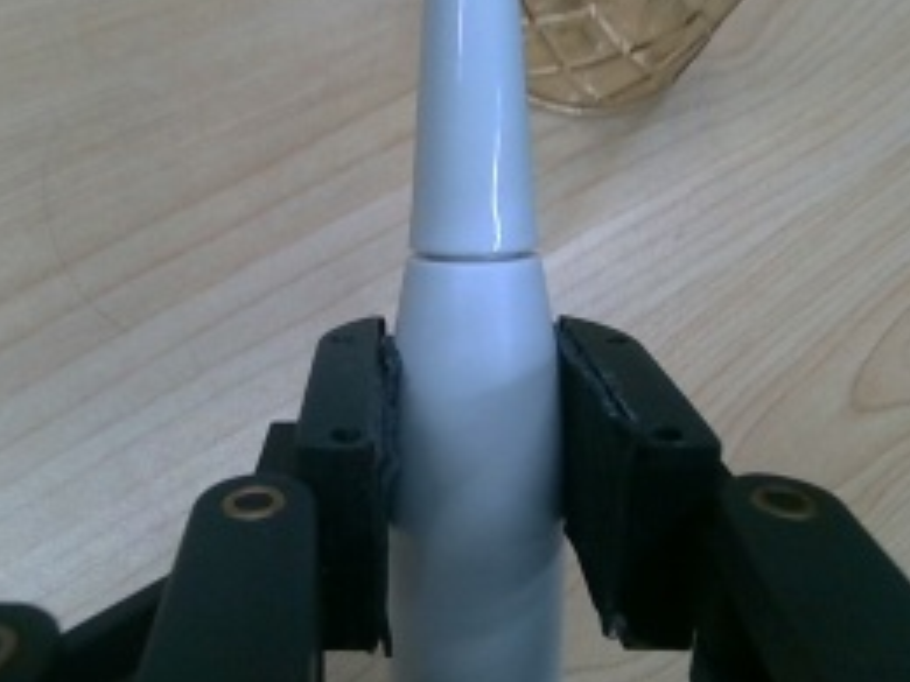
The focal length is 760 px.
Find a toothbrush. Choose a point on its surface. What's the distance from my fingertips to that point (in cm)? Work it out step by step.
Where the fingertips would meet: pixel (457, 390), depth ≈ 11.4 cm
Toothbrush: pixel (477, 540), depth ≈ 9.3 cm
Forward = object depth - fingertip depth = 9.3 - 11.4 = -2.1 cm
Right of the fingertips ≈ 0.1 cm
Down from the fingertips ≈ 1.7 cm
Distance = √(forward² + right² + down²) = √((-2.1)² + 0.1² + 1.7²) = 2.7 cm
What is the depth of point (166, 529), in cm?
16.2
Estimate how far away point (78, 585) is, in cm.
15.7
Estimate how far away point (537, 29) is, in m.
0.184
